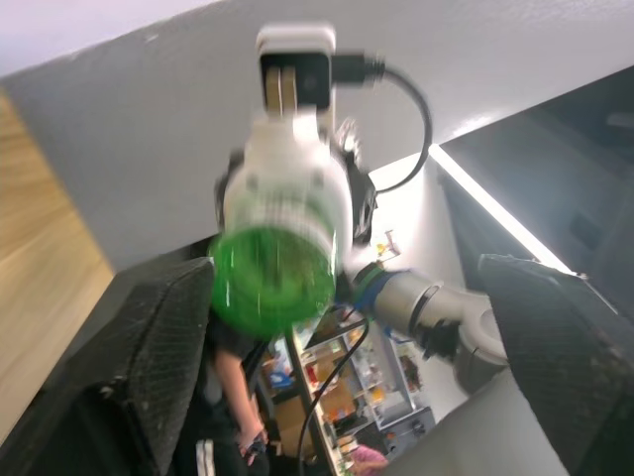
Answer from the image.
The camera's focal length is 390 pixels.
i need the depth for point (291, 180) 15.7 centimetres
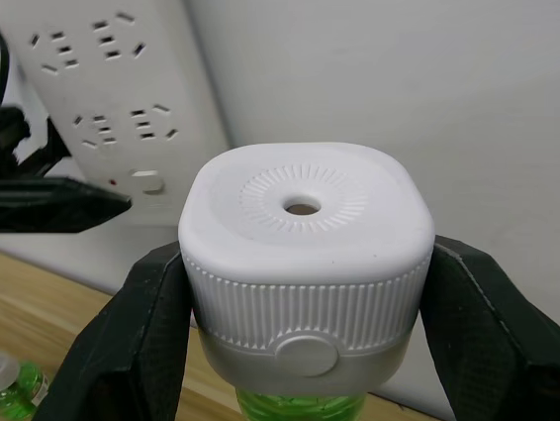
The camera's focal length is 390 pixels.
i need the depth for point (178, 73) 18.2 centimetres
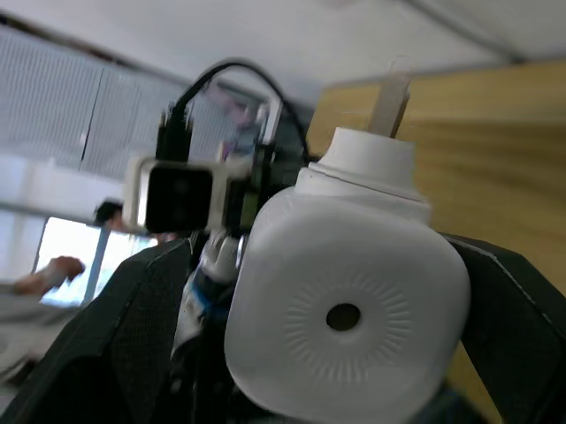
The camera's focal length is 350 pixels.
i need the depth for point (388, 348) 8.4 centimetres
